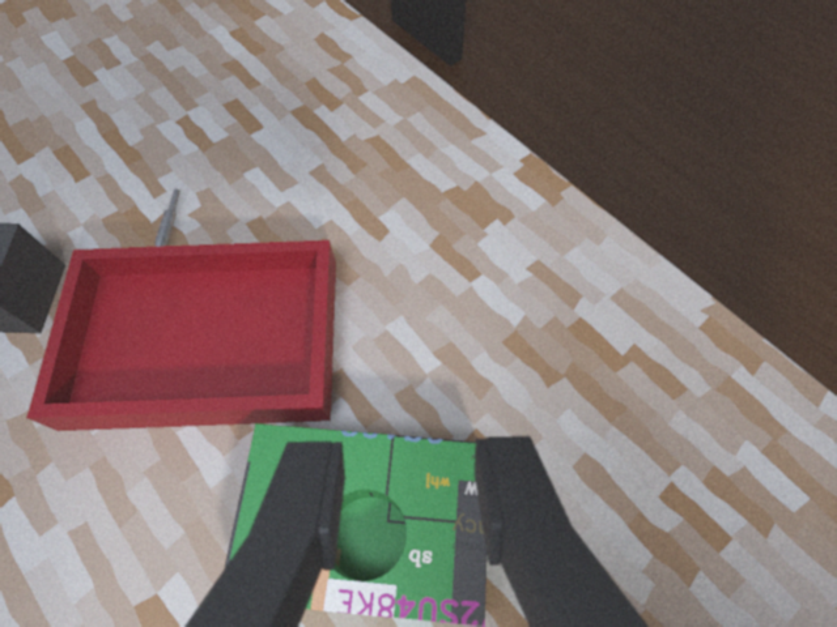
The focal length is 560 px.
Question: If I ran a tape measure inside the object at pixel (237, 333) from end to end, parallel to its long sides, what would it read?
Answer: 13.0 centimetres.

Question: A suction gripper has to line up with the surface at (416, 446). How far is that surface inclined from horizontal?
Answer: 0 deg.

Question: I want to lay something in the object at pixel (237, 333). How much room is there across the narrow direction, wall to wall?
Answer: 8.3 centimetres.

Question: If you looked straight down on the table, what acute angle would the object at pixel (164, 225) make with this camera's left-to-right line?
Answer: 87 deg.

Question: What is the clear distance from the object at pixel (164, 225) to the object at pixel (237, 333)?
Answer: 1.1 centimetres.

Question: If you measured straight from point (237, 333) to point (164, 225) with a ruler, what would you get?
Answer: 9.1 centimetres.

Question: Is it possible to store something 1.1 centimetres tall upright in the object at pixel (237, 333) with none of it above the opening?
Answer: Yes.

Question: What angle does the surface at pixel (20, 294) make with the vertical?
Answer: 0 deg.

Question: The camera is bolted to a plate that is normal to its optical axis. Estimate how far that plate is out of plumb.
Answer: 64 deg.

